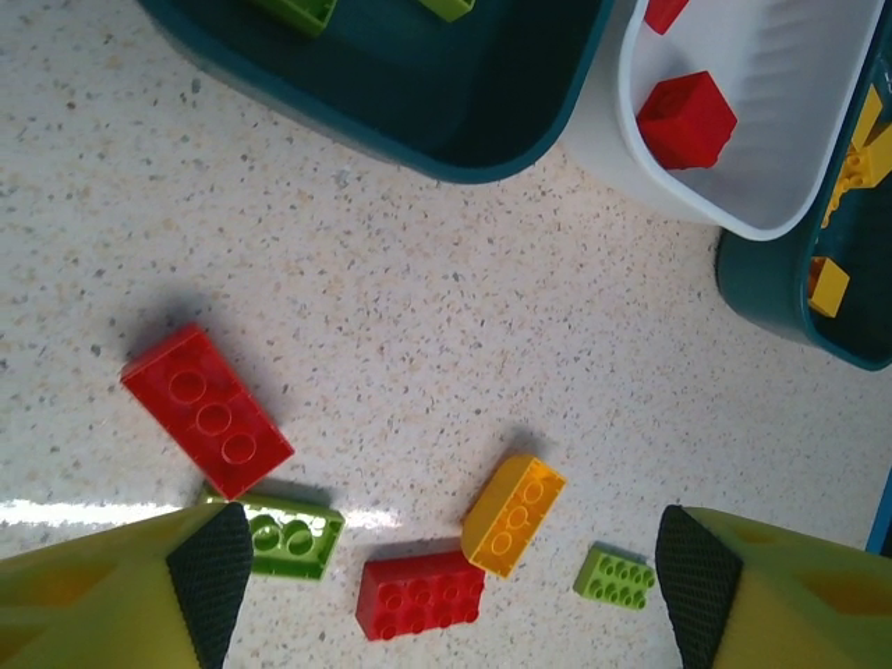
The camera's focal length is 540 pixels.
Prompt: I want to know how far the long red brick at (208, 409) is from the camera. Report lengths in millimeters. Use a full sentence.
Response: The distance between the lens and the long red brick at (208, 409) is 203 millimeters.

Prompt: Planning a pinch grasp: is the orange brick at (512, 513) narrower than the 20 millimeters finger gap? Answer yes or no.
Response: no

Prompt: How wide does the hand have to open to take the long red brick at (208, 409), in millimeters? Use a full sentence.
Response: The estimated width of the long red brick at (208, 409) is 31 millimeters.

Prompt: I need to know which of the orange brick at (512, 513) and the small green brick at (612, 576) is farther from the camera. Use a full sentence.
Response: When the orange brick at (512, 513) and the small green brick at (612, 576) are compared by camera distance, the farther is the small green brick.

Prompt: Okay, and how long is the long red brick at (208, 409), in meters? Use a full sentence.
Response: From one end to the other, the long red brick at (208, 409) is roughly 0.066 meters.

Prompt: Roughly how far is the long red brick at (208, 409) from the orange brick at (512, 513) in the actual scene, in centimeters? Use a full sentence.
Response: Measured in 3D, the distance from the long red brick at (208, 409) to the orange brick at (512, 513) is 16.6 centimeters.

